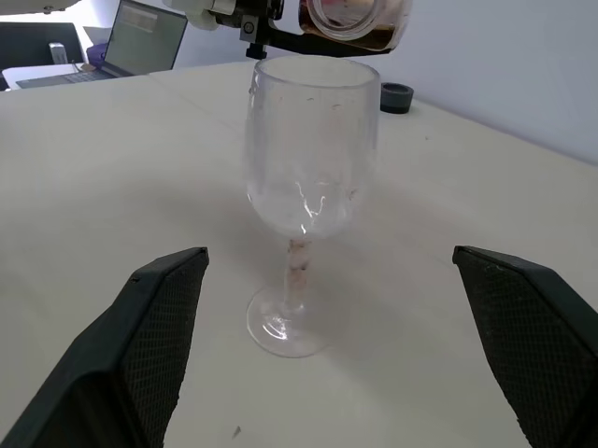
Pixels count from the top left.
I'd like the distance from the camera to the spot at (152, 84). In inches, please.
Close to 25.4 in.
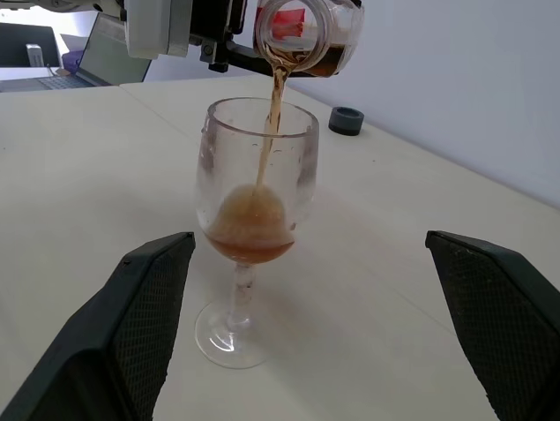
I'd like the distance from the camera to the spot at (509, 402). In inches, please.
Close to 2.7 in.
